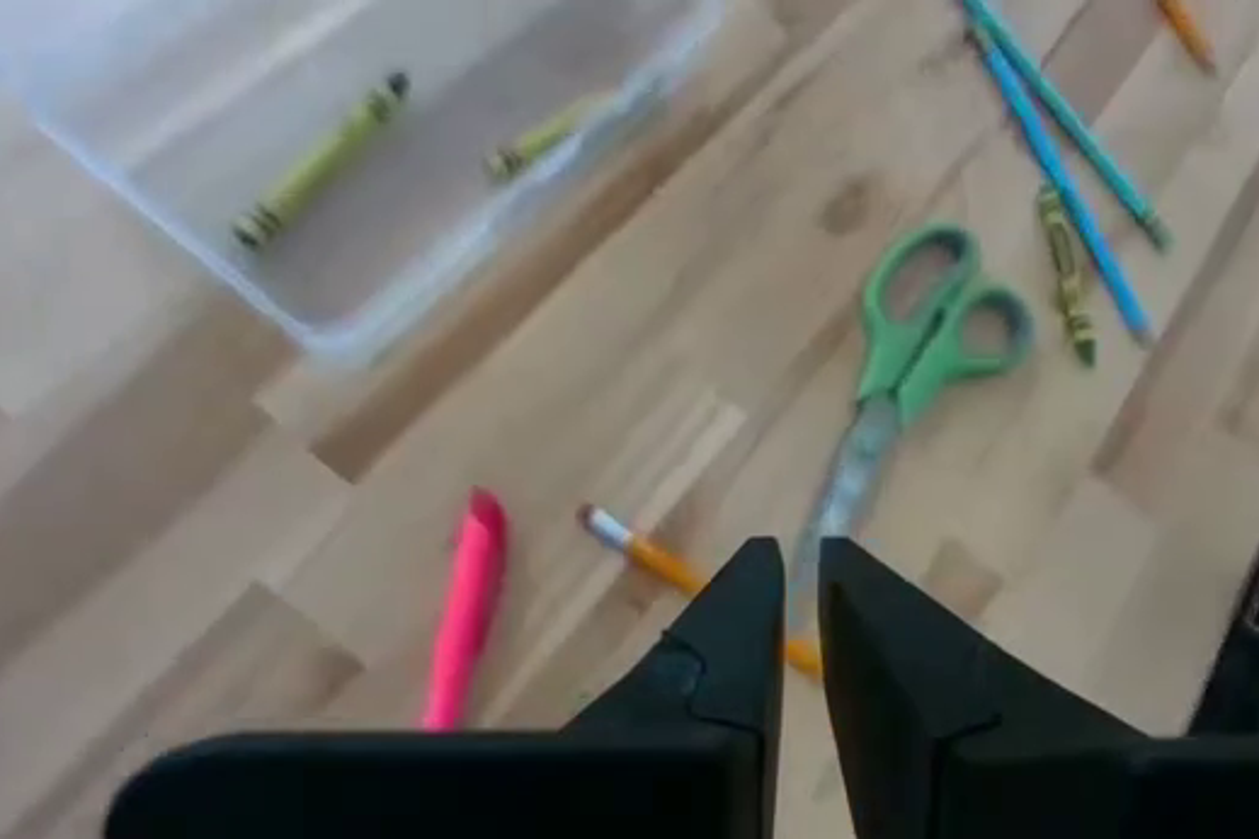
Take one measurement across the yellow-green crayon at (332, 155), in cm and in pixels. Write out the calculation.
Real size ~ 8.8 cm
Edges: (242, 242), (408, 82)
Apparent size = sqrt((408 - 242)**2 + (242 - 82)**2) = 231 px
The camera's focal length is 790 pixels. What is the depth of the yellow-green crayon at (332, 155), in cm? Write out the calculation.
Distance = focal length * real size / apparent size = 790 * 8.8 / 231 = 30.1 cm
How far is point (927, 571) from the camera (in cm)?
31.5
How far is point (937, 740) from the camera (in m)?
0.063
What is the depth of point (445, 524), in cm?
26.7
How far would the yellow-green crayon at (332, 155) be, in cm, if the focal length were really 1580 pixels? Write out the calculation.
Distance = focal length * real size / apparent size = 1580 * 8.8 / 231 = 60.2 cm
